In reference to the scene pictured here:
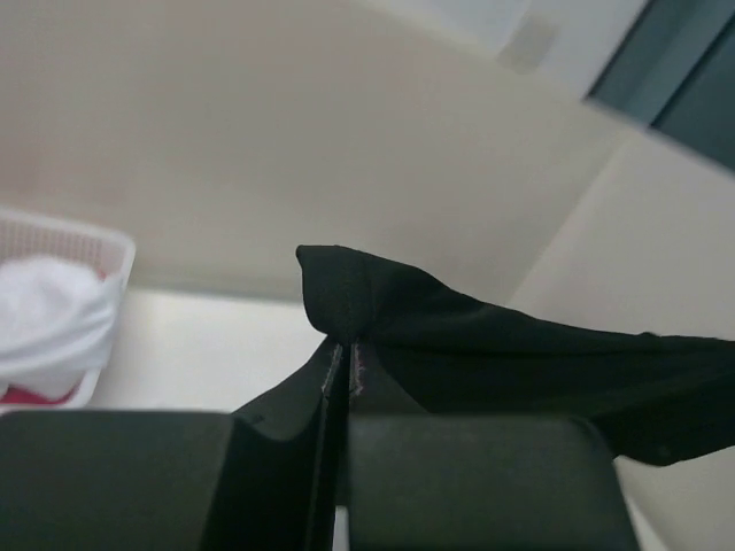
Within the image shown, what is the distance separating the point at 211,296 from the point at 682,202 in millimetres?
899

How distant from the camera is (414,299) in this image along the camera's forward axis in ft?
0.508

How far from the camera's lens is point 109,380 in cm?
61.4

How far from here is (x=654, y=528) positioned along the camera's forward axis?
820 mm

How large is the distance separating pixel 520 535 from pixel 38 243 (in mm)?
821

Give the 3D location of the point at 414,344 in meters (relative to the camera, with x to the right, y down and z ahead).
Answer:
(0.016, 0.023, 0.159)

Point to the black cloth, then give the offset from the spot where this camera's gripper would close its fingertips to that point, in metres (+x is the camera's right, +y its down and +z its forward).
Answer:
(482, 357), offset (0.050, 0.013, 0.024)

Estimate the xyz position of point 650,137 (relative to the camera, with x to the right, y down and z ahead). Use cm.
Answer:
(57.8, -29.1, 91.1)

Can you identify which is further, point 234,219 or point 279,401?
point 234,219

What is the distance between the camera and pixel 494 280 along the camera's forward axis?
1119 millimetres

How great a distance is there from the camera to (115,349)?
2.150ft

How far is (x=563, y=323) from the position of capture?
3.451ft

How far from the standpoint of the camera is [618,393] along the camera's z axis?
0.648 feet

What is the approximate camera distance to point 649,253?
2.924ft

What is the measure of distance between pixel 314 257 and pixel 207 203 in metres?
0.664

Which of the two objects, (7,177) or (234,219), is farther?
(234,219)

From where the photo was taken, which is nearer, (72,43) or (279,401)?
(279,401)

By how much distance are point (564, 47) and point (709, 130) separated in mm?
736
